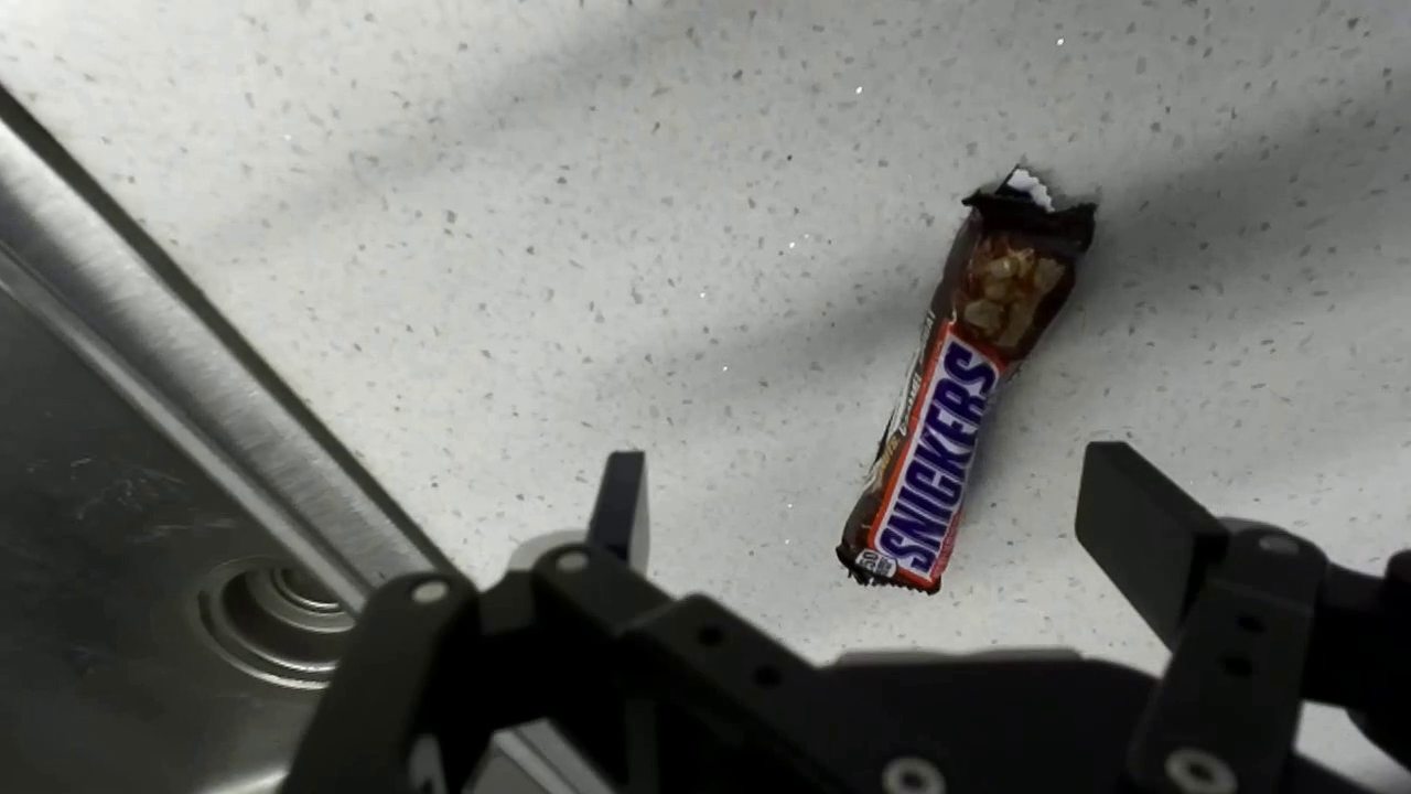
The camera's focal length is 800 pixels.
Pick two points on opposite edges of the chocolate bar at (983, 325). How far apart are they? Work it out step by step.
True span ≈ 12.5 cm
Edges: (876, 582), (1042, 185)
Apparent span = √((1042 − 876)² + (582 − 185)²) = 430 px
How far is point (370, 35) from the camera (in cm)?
18.6
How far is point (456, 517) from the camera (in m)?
0.267
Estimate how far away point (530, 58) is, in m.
0.189
